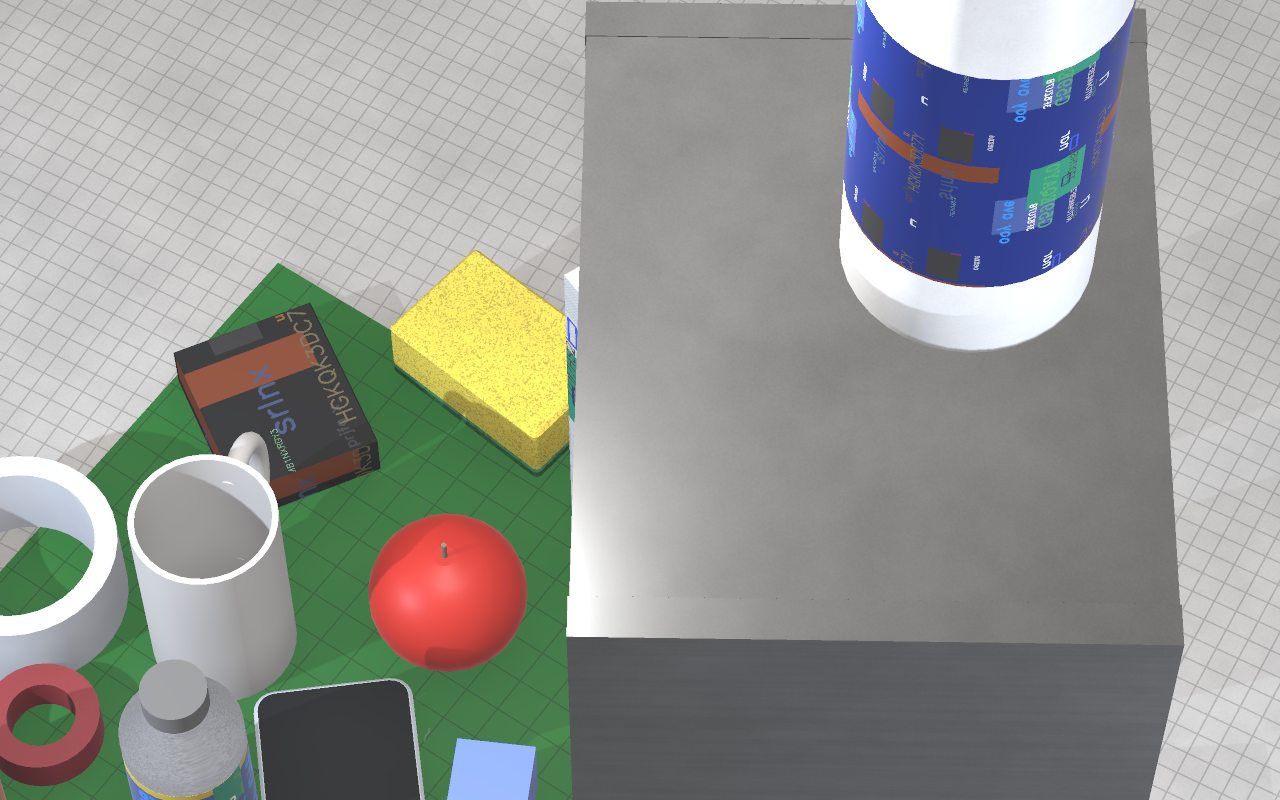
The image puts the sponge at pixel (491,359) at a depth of 1.97 m.
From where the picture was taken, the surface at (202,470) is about 1.87 m away.
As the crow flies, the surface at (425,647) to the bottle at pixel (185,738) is 0.14 m.
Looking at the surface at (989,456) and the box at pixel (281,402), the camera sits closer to the surface at (989,456).
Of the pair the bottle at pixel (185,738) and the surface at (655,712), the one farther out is the bottle at pixel (185,738).
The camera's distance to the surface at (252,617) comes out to 1.87 m.
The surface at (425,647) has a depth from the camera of 1.88 m.
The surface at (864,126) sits 1.33 m from the camera.
